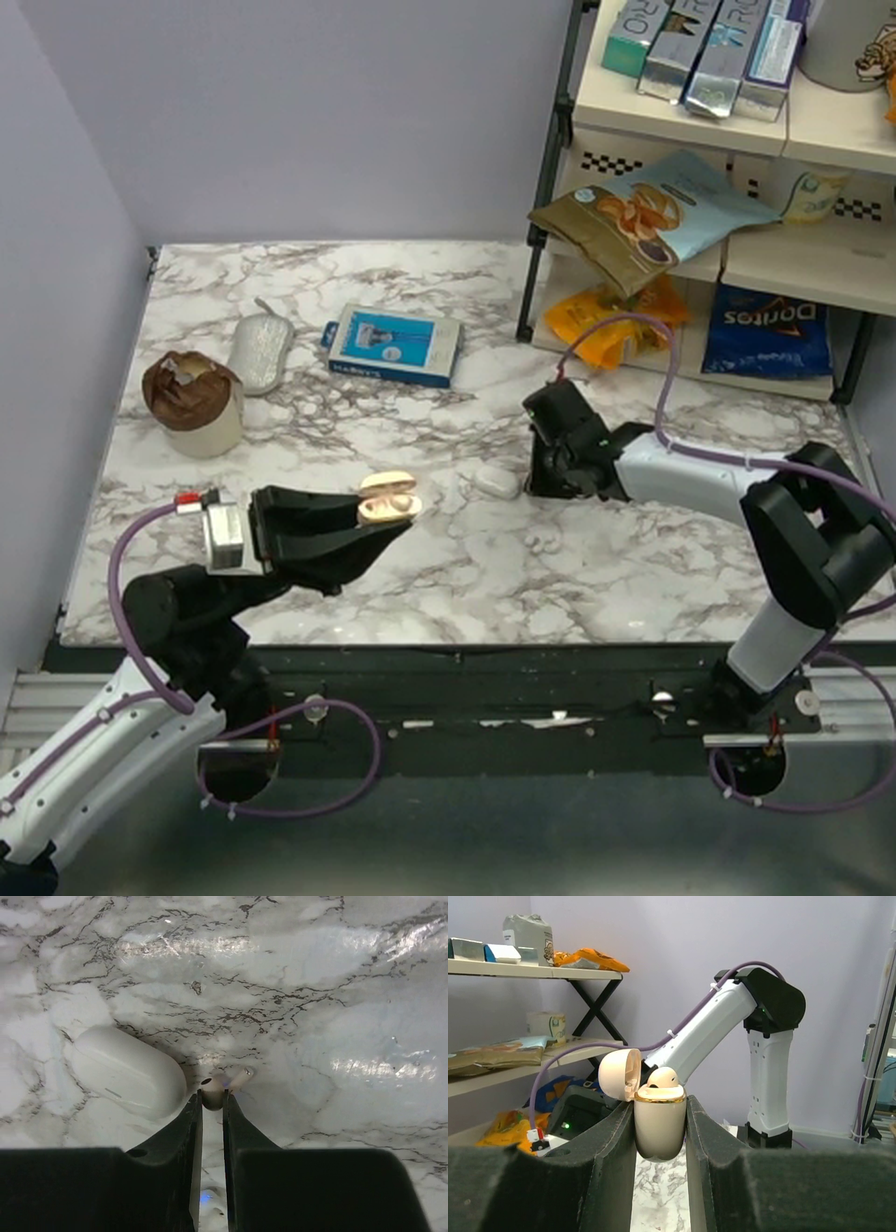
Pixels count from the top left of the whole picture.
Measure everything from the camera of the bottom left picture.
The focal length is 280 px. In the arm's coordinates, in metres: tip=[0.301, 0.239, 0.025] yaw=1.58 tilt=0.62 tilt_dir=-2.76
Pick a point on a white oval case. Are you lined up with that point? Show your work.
White oval case: at (129, 1071)
Going straight down, the gripper lands at: (219, 1094)
Gap right in the picture ≈ -0.041 m
Gap up in the picture ≈ 0.018 m
Picture right, in the arm's axes = (cos(yaw), sin(yaw)) = (cos(1.58), sin(1.58)) = (-0.009, 1.000)
Picture up, in the arm's axes = (-sin(yaw), cos(yaw)) = (-1.000, -0.009)
Move = gap right × picture right + gap up × picture up = -0.041 × (-0.009, 1.000) + 0.018 × (-1.000, -0.009) = (-0.018, -0.041) m
New position = tip + move = (0.301, 0.239) + (-0.018, -0.041) = (0.283, 0.198) m
Distance to move = √((-0.018)² + (-0.041)²) = 0.045 m
Lined up (within 0.02 m)? 0.045 ≥ 0.02, so no
